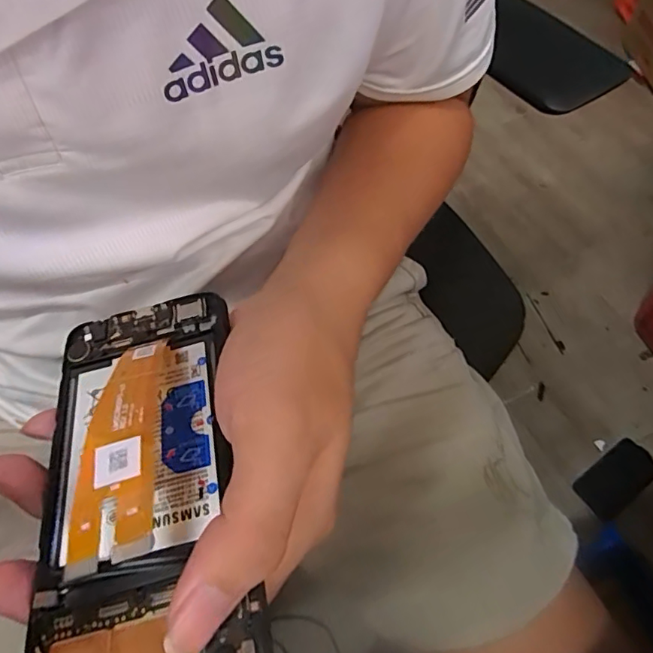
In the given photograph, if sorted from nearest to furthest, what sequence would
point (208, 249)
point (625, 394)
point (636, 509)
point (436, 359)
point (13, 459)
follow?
point (13, 459) → point (208, 249) → point (436, 359) → point (636, 509) → point (625, 394)

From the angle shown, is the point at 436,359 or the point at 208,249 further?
the point at 436,359

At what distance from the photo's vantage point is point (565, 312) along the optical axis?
1048 millimetres

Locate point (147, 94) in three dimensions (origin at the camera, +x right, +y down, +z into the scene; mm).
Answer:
(-72, -94, 191)

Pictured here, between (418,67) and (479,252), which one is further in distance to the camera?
(479,252)

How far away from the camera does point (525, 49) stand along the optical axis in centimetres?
37.8

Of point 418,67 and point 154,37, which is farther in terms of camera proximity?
point 418,67

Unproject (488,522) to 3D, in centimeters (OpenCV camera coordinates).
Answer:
(10.4, 12.5, 36.6)

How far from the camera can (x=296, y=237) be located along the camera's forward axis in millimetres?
285

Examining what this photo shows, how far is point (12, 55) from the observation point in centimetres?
16.7

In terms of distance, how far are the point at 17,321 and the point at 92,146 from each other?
5.11 inches

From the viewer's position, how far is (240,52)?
19.9 centimetres

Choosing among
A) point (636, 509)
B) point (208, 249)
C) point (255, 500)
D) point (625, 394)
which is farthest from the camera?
point (625, 394)

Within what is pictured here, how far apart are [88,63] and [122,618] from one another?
186 millimetres

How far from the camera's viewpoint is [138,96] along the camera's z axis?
7.47 inches

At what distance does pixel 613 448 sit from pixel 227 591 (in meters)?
0.896

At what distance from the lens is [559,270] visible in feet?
3.642

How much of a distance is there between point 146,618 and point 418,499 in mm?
235

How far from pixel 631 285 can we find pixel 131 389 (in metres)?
1.110

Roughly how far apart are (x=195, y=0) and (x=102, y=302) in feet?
0.542

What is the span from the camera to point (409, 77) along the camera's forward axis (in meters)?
0.299

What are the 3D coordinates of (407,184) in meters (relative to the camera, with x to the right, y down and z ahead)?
(0.046, -0.084, 0.292)

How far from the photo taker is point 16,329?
284 mm
